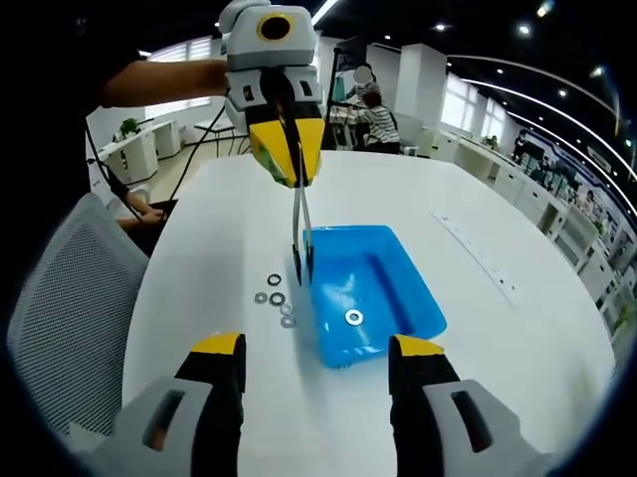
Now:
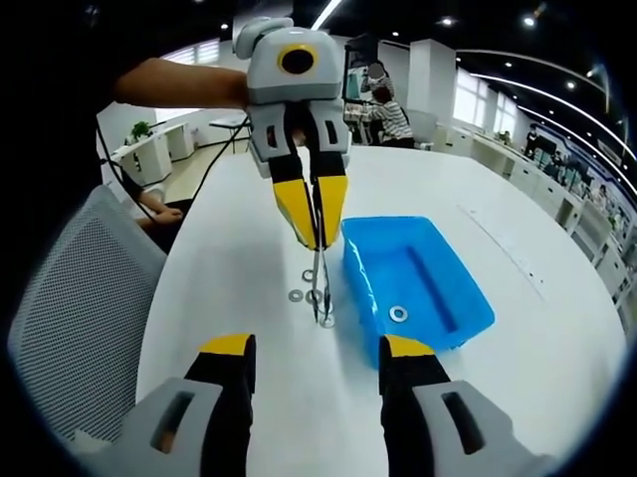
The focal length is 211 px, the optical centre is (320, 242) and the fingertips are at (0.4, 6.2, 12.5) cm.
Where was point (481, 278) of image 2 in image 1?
[440, 286]
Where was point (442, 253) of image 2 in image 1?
[401, 262]
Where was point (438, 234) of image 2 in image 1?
[398, 243]
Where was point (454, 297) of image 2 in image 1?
[410, 303]
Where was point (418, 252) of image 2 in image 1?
[379, 260]
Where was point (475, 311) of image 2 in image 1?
[428, 317]
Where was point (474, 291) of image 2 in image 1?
[428, 298]
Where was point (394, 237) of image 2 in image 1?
[357, 245]
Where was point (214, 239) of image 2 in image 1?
[192, 244]
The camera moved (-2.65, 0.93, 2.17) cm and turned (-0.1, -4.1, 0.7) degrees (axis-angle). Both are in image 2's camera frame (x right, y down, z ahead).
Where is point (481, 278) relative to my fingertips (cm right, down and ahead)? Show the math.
In image 1: (440, 286)
Lens distortion: too large to triangulate
Depth ≈ 24.0 cm
Right of the camera ≈ 23.7 cm
Down from the camera ≈ 5.3 cm
Offset = (right, down, depth) - fingertips = (23.7, 5.3, 24.0) - (0.4, 6.2, 12.5) = (23.3, -0.9, 11.5) cm
Between the fingers? no
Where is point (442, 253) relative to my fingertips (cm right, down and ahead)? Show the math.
In image 1: (401, 262)
Lens distortion: too large to triangulate
Depth ≈ 22.1 cm
Right of the camera ≈ 14.6 cm
Down from the camera ≈ 1.3 cm
Offset = (right, down, depth) - fingertips = (14.6, 1.3, 22.1) - (0.4, 6.2, 12.5) = (14.2, -4.9, 9.6) cm
Between the fingers? no
